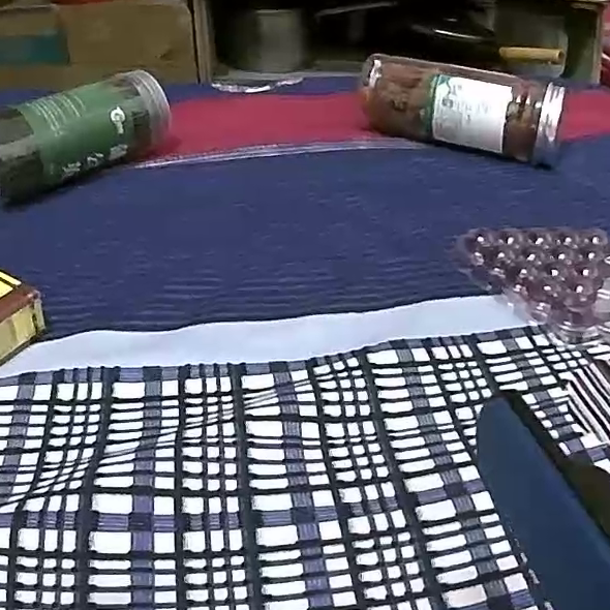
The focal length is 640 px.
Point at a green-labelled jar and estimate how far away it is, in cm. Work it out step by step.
Pixel: (70, 135)
Endpoints: (61, 92), (87, 172)
Apparent size = √((87 - 61)² + (172 - 92)²) = 84 px
Actual size ≈ 5.4 cm
Depth = focal length · actual size / apparent size = 640 · 5.4 / 84 = 41.1 cm
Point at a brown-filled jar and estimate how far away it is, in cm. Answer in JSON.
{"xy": [463, 108], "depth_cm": 40.5}
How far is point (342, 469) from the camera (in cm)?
19.8
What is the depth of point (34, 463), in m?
0.206
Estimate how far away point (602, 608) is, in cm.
5.9
